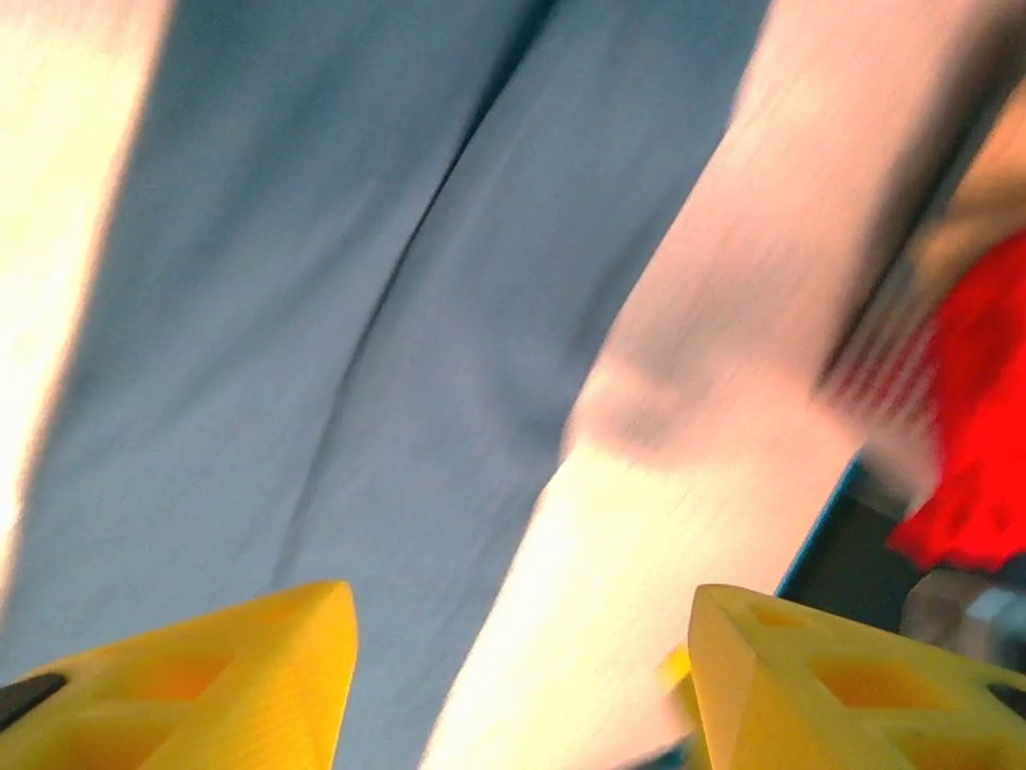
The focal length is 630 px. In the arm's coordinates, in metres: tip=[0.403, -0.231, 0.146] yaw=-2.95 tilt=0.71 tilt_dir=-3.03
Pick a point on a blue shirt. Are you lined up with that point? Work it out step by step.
Blue shirt: pixel (321, 321)
Spot straight below the gripper: (227, 328)
Offset right in the image: about 0.028 m
Offset up in the image: about -0.006 m
Image right, in the arm's axes = (cos(yaw), sin(yaw)) = (cos(-2.95), sin(-2.95)) = (-0.982, -0.190)
Image up, in the arm's axes = (-sin(yaw), cos(yaw)) = (0.190, -0.982)
Move = offset right * image right + offset up * image up = 0.028 * (-0.982, -0.190) + (-0.006) * (0.190, -0.982) = (-0.029, 0.001) m
Target = tip + move = (0.403, -0.231) + (-0.029, 0.001) = (0.374, -0.230) m
Distance to move = sqrt((-0.029)^2 + 0.001^2) = 0.029 m
Lined up (within 0.02 m)? 0.029 >= 0.02, so no
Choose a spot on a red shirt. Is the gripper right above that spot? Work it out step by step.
Red shirt: pixel (978, 417)
Spot straight below the gripper: (227, 328)
Offset right in the image: about 0.374 m
Offset up in the image: about -0.130 m
Image right, in the arm's axes = (cos(yaw), sin(yaw)) = (cos(-2.95), sin(-2.95)) = (-0.982, -0.190)
Image up, in the arm's axes = (-sin(yaw), cos(yaw)) = (0.190, -0.982)
Move = offset right * image right + offset up * image up = 0.374 * (-0.982, -0.190) + (-0.130) * (0.190, -0.982) = (-0.392, 0.057) m
Target = tip + move = (0.403, -0.231) + (-0.392, 0.057) = (0.011, -0.174) m
Distance to move = sqrt((-0.392)^2 + 0.057^2) = 0.396 m
Lined up (within 0.02 m)? 0.396 >= 0.02, so no
